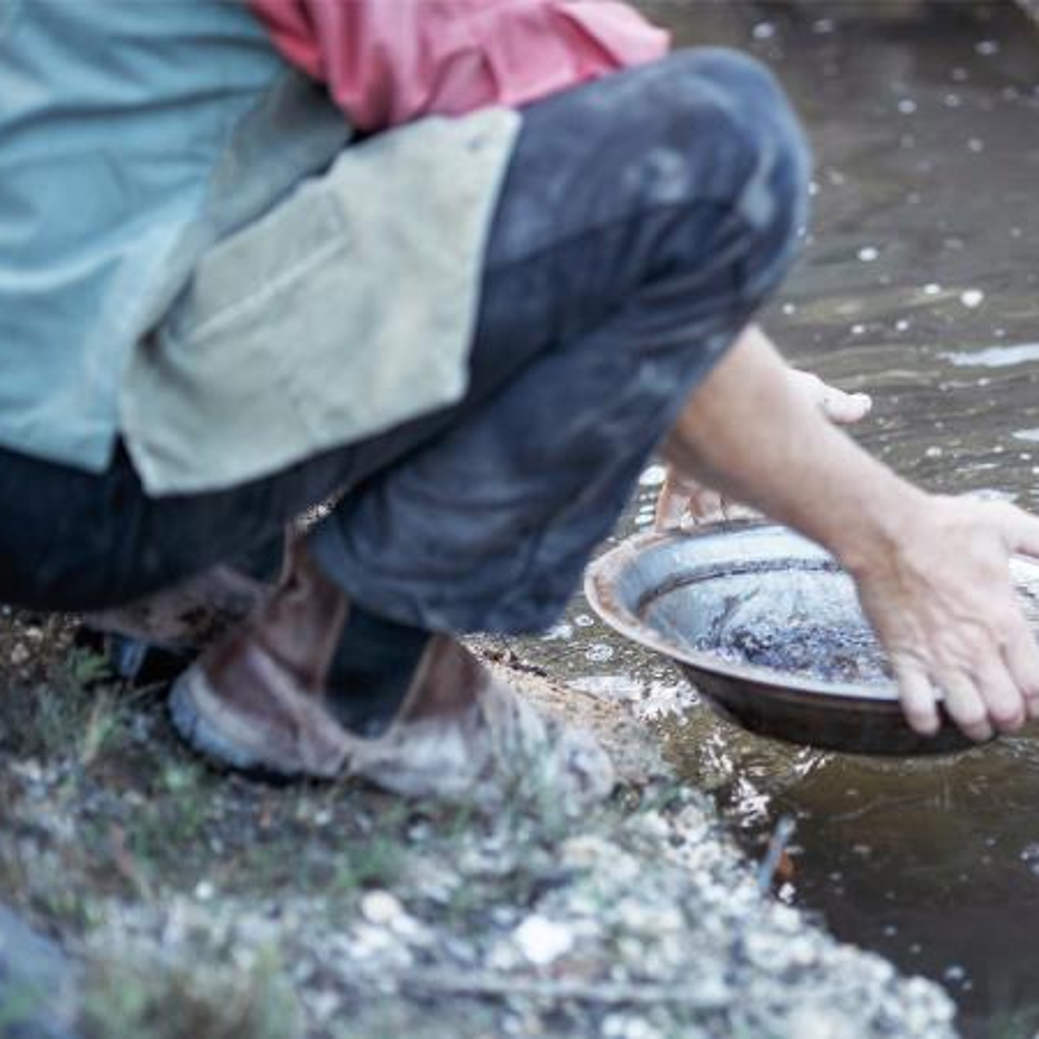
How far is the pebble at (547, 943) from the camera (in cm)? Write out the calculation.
Edge pixels: (512, 939), (574, 939)
Actual span ~ 8.7 cm
Span in the image = 574 - 512 = 62 px
Focal length ~ 2060 px
Depth = focal length * actual span / span in the image = 2060 * 8.7 / 62 = 289.1 cm
